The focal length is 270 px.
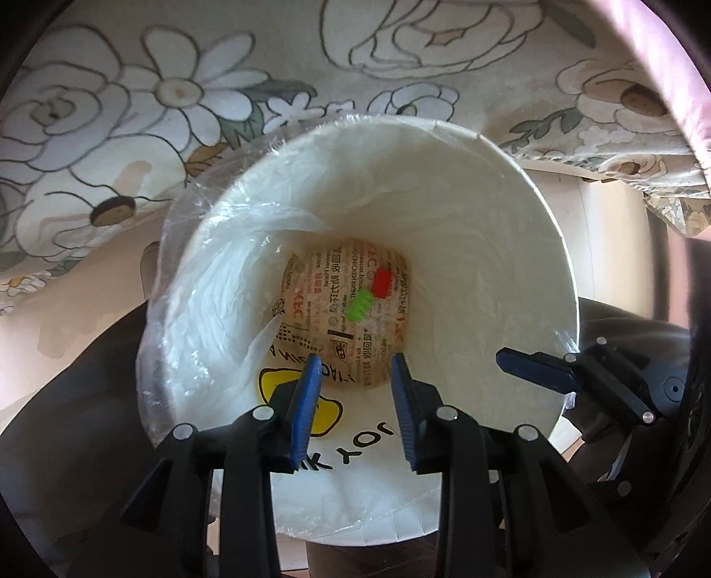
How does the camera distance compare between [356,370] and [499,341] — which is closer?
[499,341]

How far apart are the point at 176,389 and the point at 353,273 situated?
1.014ft

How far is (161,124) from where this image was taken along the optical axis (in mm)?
62

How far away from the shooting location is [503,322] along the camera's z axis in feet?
0.65

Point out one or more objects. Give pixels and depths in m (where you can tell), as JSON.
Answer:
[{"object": "white paper bucket", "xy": [511, 276], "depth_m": 0.174}, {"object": "floral cloth", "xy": [133, 111]}]

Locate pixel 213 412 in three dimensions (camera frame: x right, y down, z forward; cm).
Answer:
(-7.2, 5.8, 11.2)

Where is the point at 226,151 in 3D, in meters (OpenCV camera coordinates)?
(-0.056, -0.061, 0.094)

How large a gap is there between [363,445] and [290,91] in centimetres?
24.5

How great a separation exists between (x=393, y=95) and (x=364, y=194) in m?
0.10

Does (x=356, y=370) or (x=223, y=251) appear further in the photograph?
(x=356, y=370)

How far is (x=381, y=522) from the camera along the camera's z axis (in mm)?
138

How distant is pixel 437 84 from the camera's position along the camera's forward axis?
0.268 feet

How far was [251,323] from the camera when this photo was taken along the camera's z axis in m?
0.20

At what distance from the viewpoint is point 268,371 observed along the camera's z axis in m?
0.24

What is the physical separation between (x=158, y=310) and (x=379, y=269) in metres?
0.32

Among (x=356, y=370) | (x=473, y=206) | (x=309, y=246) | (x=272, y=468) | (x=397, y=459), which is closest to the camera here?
(x=272, y=468)

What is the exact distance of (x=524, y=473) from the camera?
0.155 feet

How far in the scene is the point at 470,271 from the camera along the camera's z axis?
22.3 centimetres
